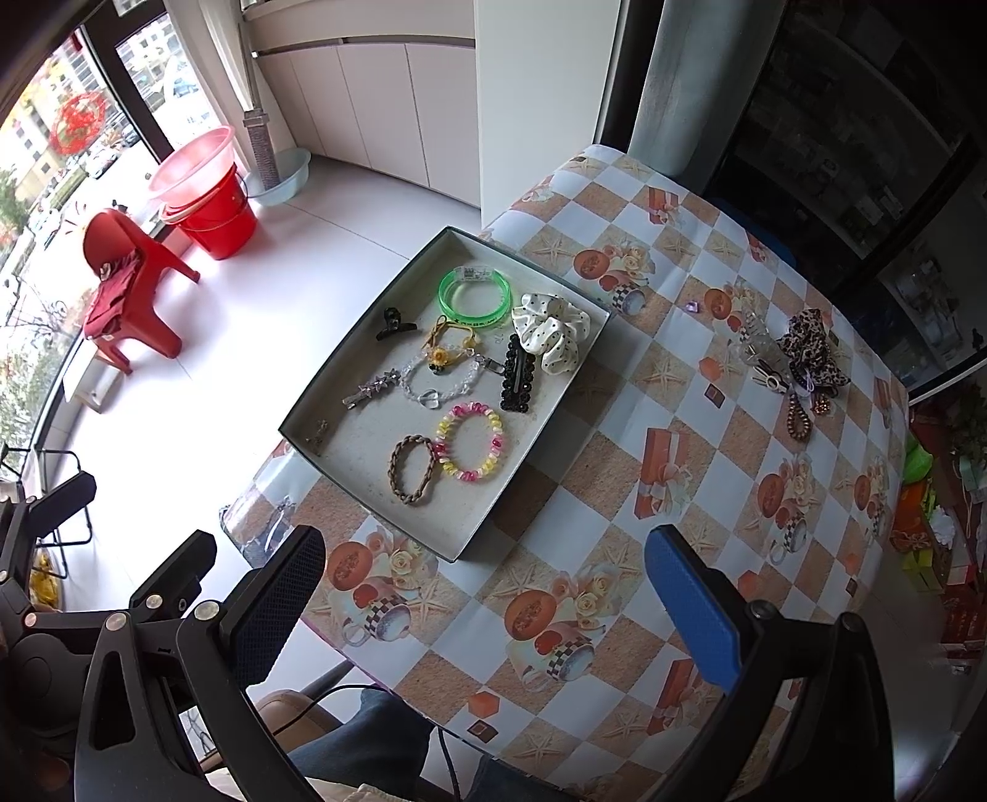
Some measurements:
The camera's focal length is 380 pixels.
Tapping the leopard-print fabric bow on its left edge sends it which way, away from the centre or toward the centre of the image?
Away from the centre.
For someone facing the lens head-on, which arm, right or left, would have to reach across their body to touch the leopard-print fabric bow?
Right.
